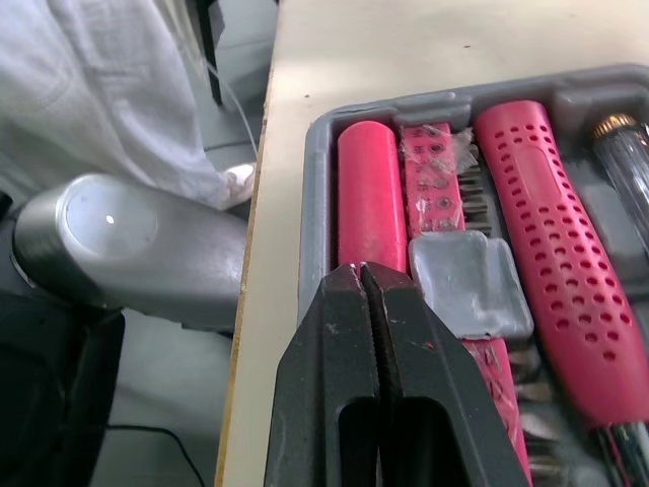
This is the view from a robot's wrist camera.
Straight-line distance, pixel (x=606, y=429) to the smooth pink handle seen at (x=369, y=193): eight centimetres.
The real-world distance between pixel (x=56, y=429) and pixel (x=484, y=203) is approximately twenty-seven centimetres.
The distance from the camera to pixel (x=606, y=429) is nine centimetres.
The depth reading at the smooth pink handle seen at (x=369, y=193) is twelve centimetres.
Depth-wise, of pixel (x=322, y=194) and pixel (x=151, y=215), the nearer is pixel (x=322, y=194).
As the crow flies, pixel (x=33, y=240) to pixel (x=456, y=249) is twenty-six centimetres.
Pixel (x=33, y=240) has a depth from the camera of twenty-four centimetres.
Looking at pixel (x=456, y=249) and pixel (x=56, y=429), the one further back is pixel (x=56, y=429).
